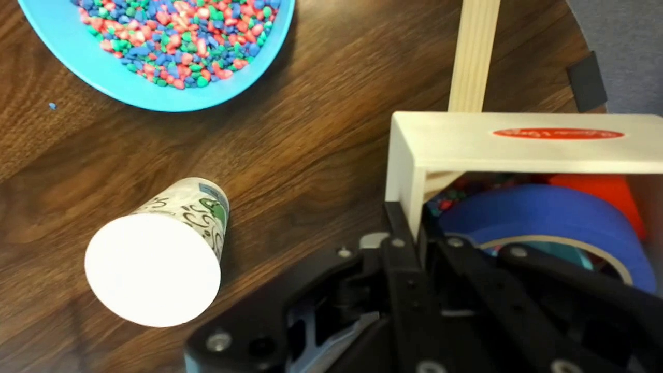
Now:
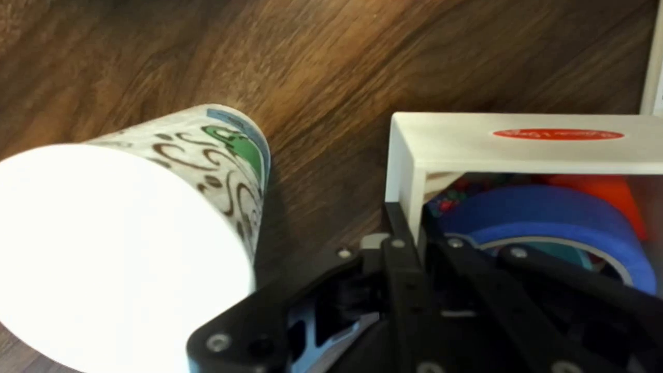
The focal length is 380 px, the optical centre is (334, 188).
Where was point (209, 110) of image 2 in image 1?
[199, 184]
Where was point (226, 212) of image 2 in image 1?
[212, 248]
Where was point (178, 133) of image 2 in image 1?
[190, 205]
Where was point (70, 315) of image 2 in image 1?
[126, 287]
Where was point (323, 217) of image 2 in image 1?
[255, 251]
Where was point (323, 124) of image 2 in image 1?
[263, 197]
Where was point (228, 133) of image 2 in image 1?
[211, 203]
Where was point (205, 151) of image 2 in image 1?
[203, 216]
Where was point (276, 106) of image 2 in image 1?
[237, 184]
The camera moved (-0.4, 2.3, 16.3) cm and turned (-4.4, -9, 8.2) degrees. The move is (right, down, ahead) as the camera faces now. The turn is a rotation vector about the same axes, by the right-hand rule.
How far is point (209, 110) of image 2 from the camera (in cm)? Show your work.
Match in image 1: (199, 184)
Lens distortion: small
With the camera's turn undone = (199, 184) rotated by (4.4, 9, -8.2) degrees = (262, 170)
Shift in y = 170 − 110 = 60 px
Pixels from centre = 170 − 188 = -18 px
Depth = (focal length × move down − pixels from centre × move ahead) ÷ shift = (380 × 2.3 − (-18) × 16.3) ÷ 60 = (874 − (-293.4)) ÷ 60 = 1167.4 ÷ 60 = 19.5 cm
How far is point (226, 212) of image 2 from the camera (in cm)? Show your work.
Match in image 1: (212, 248)
Lens distortion: small
With the camera's turn undone = (212, 248) rotated by (4.4, 9, -8.2) degrees = (283, 229)
Shift in x = 283 − 226 = 57 px
Pixels from centre = 283 − 334 = -51 px
Depth = (focal length × move right − pixels from centre × move ahead) ÷ shift = (380 × (-0.4) − (-51) × 16.3) ÷ 57 = (-152 − (-831.3)) ÷ 57 = 679.3 ÷ 57 = 11.9 cm
